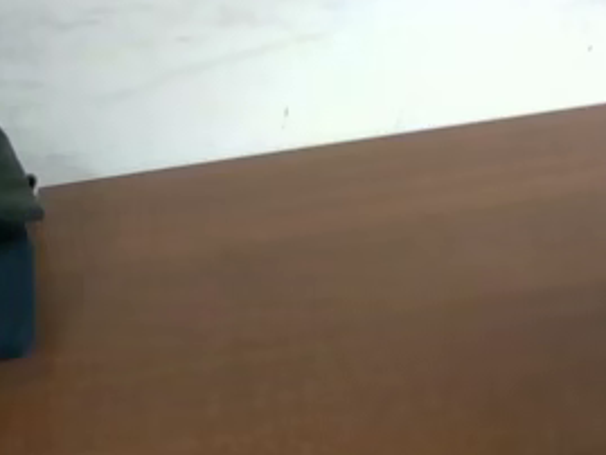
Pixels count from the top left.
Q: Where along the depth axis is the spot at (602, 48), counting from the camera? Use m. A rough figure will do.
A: Maybe 0.67 metres.
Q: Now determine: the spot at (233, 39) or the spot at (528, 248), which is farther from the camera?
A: The spot at (233, 39), by depth.
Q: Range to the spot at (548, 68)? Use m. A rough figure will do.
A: Roughly 0.67 metres from the viewpoint.
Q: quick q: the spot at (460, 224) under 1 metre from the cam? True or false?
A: true
